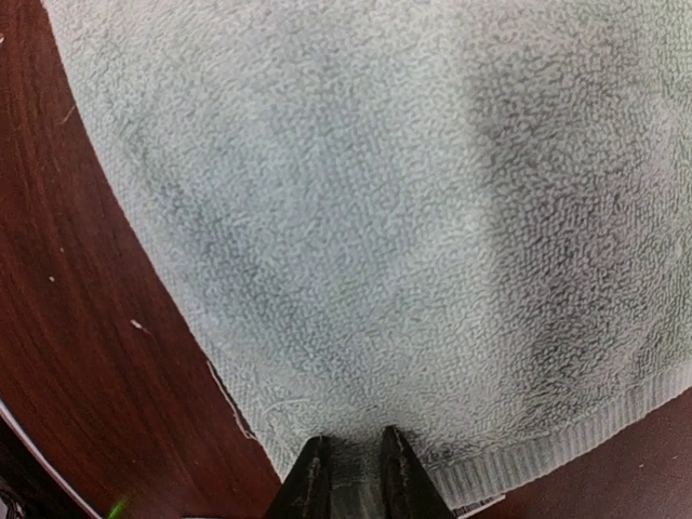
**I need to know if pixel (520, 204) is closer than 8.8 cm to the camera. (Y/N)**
Y

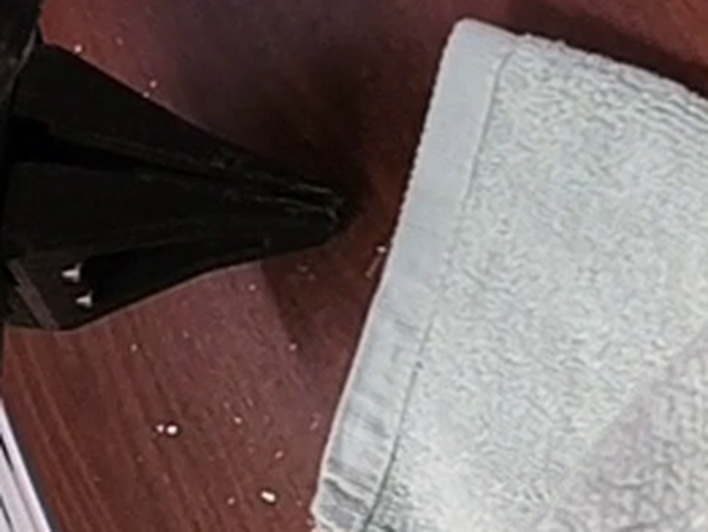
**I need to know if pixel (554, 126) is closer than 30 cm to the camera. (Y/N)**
Y

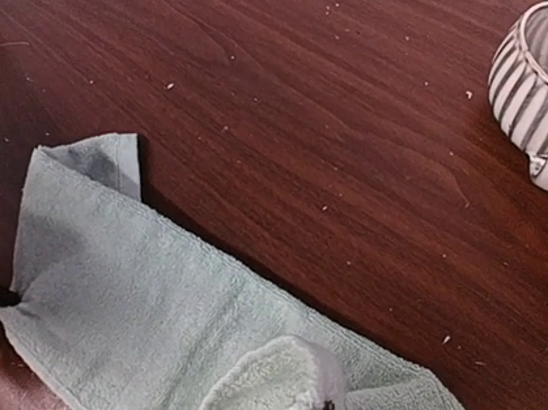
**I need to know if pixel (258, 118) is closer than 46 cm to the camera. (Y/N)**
Y

